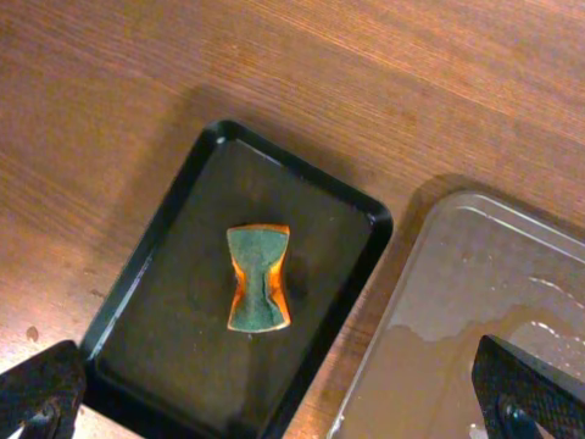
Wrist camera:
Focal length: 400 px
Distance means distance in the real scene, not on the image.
How far is the spot at [356, 377] away from the spot at [351, 339]? -> ~36 millimeters
distance camera the spot at [512, 65] -> ~402 millimeters
At which pixel can you see a black tray, and how far away, in millimetres? -> [183, 194], 374 millimeters
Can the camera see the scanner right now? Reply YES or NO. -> NO
